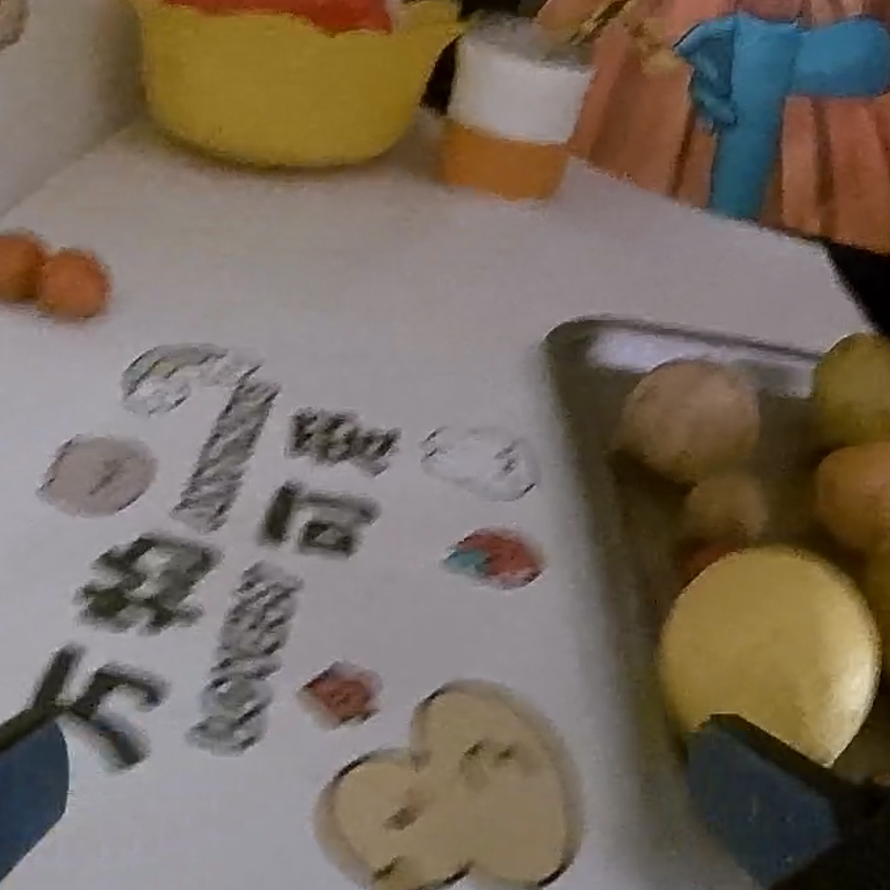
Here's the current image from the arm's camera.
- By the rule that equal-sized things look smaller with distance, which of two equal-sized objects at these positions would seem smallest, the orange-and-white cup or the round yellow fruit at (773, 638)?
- the orange-and-white cup
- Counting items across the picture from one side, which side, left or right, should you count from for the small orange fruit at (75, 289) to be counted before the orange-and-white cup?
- left
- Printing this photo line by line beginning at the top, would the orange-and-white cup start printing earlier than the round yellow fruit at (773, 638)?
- yes
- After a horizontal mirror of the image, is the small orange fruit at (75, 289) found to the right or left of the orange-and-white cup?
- right
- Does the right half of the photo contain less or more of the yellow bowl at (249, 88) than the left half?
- less
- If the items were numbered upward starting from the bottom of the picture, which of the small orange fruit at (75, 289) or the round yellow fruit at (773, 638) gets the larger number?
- the small orange fruit
